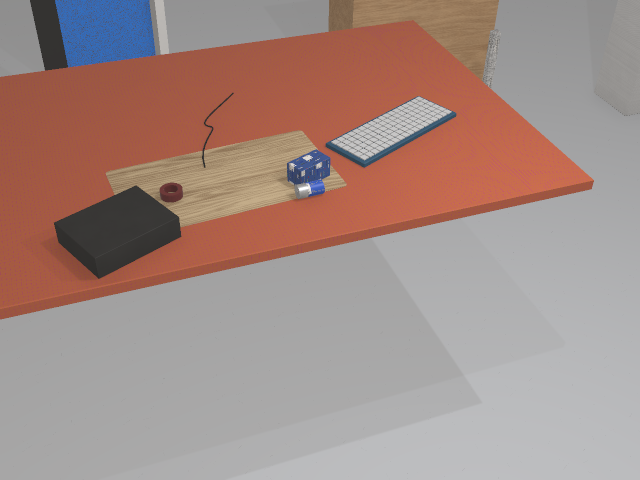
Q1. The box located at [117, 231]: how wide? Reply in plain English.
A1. Somewhere near 0.21 m.

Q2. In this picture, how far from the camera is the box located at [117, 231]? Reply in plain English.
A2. That's 1.58 m.

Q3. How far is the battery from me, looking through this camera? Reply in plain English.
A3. Around 1.76 m.

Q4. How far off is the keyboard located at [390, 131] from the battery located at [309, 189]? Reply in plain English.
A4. Roughly 0.34 m.

